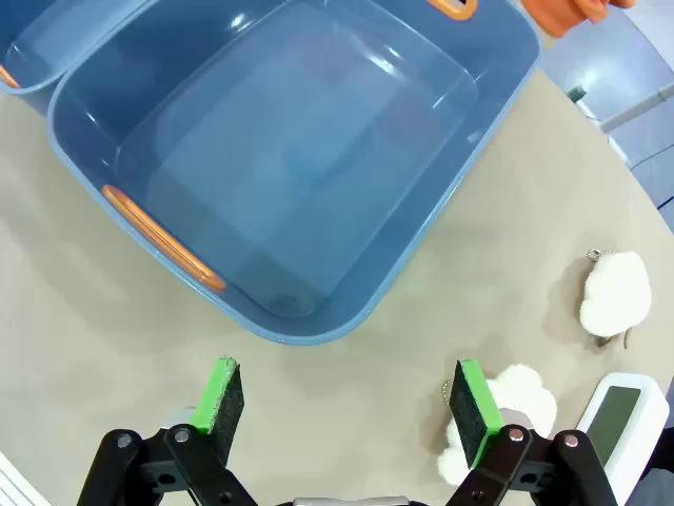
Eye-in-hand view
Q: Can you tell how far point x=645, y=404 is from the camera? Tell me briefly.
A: Looking through the camera, point x=645, y=404 is about 22.6 cm away.
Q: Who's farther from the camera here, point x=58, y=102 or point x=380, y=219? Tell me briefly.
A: In this photo, of point x=58, y=102 and point x=380, y=219, the more distant one is point x=380, y=219.
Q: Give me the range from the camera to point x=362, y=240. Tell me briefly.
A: Along the camera's viewing axis, point x=362, y=240 is 25.6 cm out.
